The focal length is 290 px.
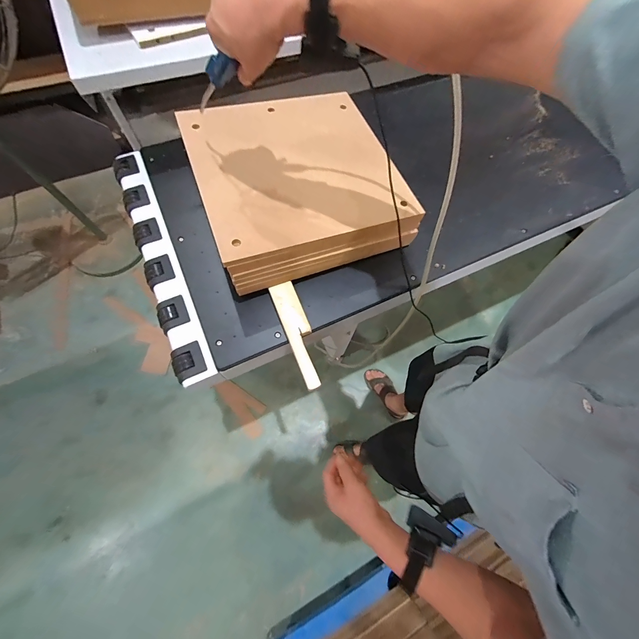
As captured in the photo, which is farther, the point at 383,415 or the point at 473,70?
the point at 383,415

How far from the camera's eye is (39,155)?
149.3 centimetres

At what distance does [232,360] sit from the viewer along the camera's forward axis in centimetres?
51.9

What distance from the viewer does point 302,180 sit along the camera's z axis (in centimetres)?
54.0

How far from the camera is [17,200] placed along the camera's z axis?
5.209 feet

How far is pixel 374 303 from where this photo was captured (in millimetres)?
578

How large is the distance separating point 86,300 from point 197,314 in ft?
4.332

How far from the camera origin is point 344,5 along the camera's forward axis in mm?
276

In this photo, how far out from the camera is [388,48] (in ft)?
0.990

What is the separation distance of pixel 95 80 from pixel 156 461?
1.315 metres

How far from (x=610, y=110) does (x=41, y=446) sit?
182.2 centimetres

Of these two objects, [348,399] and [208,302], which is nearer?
[208,302]

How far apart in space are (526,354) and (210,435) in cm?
131.1

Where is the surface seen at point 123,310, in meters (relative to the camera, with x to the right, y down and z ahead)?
(-0.997, -0.046, 1.489)

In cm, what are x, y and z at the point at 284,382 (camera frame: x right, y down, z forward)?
(-16.5, 29.6, 138.4)

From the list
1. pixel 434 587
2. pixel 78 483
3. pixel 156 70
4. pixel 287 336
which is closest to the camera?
pixel 434 587

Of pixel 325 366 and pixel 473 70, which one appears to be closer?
pixel 473 70

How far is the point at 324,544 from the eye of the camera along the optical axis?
1382mm

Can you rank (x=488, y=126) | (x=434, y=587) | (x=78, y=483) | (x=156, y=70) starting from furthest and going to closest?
(x=78, y=483), (x=488, y=126), (x=156, y=70), (x=434, y=587)

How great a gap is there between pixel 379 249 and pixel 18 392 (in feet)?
5.412

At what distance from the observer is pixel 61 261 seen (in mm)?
1509

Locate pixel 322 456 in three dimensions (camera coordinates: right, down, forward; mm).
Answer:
(11, 596, 1271)

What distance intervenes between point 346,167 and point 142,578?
1.510 metres
